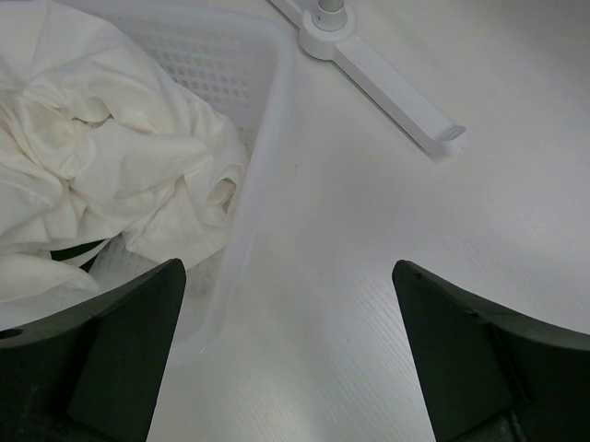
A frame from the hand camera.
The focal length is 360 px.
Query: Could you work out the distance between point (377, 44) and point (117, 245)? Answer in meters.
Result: My estimate is 0.338 m.
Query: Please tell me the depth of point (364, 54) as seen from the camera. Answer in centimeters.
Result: Looks like 35.8 cm.
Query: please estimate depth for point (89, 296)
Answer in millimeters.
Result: Approximately 302 mm.
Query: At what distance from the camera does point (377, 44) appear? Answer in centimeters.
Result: It's 38.5 cm away.
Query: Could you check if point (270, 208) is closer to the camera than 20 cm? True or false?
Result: false
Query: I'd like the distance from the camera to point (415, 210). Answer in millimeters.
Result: Roughly 338 mm.
